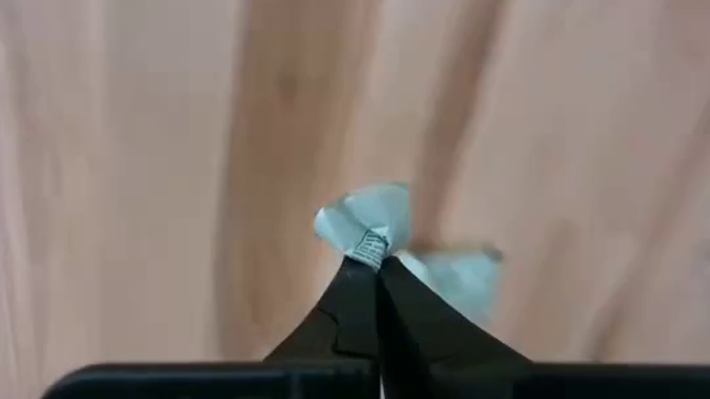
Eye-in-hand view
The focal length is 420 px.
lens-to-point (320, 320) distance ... 7.1cm
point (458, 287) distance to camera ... 18.3cm
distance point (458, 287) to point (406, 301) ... 11.2cm
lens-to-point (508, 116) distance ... 16.2cm
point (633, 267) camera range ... 19.1cm
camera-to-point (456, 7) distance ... 14.7cm
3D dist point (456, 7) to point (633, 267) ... 13.9cm
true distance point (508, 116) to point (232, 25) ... 10.5cm
